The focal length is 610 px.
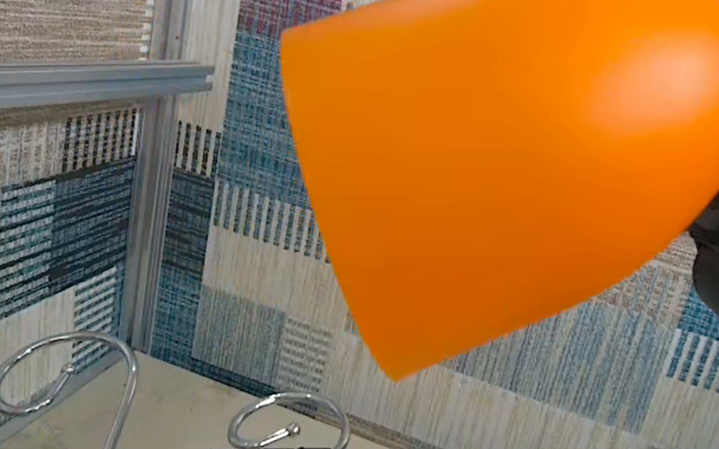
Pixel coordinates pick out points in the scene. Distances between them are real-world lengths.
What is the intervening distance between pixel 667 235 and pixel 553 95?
4.3 centimetres

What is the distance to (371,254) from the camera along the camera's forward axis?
0.12 m

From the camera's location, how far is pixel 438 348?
0.435 feet

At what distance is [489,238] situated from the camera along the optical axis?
116 mm

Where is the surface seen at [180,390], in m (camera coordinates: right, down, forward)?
(-0.218, 0.192, 0.831)

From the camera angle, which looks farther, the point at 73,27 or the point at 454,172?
the point at 73,27

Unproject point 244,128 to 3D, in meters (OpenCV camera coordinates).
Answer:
(-0.142, -0.118, 0.814)

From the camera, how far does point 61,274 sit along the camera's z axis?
2.564 ft

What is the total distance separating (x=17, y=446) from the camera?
70.5cm

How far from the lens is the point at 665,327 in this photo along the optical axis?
698 millimetres

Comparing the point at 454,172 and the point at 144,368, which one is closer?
the point at 454,172

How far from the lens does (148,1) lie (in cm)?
76.6

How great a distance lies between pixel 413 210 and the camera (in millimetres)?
116

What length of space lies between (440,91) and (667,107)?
46 millimetres

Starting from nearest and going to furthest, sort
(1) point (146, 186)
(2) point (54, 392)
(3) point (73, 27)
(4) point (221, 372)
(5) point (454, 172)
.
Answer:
(5) point (454, 172), (3) point (73, 27), (2) point (54, 392), (1) point (146, 186), (4) point (221, 372)

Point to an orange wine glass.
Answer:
[507,166]

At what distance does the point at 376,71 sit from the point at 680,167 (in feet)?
0.21

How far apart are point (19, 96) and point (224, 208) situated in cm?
33.8
